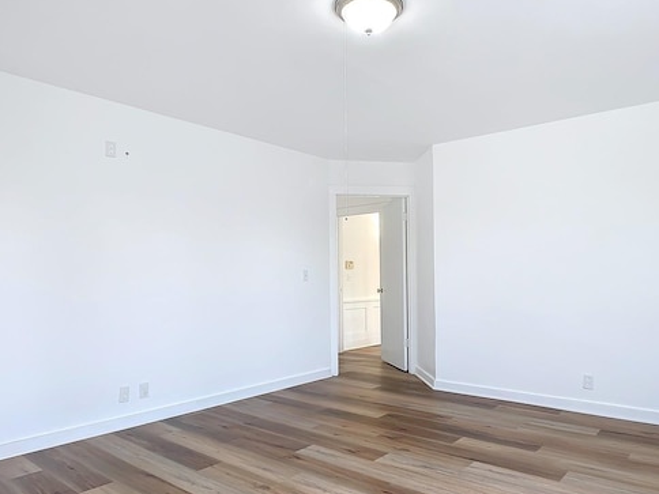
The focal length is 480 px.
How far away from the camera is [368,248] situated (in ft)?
26.9

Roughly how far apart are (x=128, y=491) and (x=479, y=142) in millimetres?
4018

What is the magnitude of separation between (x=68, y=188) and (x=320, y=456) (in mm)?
2615

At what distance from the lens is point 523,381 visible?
424 cm

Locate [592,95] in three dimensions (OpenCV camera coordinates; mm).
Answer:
(1986, -1136, 3494)

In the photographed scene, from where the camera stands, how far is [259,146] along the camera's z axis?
4941mm

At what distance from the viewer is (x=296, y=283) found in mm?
5247

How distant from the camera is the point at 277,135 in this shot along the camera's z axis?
4.73 metres

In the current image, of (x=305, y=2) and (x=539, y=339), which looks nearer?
(x=305, y=2)

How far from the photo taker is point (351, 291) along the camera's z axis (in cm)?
782

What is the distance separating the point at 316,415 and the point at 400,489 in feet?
5.09

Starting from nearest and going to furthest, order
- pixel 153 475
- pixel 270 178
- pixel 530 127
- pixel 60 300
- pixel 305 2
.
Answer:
pixel 305 2
pixel 153 475
pixel 60 300
pixel 530 127
pixel 270 178

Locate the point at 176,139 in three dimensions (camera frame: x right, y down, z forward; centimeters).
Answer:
(-130, -91, 428)

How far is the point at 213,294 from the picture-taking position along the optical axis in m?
4.48

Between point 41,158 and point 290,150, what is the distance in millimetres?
2367

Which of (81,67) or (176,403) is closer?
(81,67)

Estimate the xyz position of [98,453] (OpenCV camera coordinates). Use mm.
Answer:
(-1551, 1404, 3293)

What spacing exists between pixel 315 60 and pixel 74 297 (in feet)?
7.85

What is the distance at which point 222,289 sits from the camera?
4.57m

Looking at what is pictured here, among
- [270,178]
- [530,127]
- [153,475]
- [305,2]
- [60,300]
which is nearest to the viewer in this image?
[305,2]

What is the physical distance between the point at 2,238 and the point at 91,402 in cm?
131

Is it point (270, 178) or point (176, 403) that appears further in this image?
point (270, 178)

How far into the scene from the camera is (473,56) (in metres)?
2.93
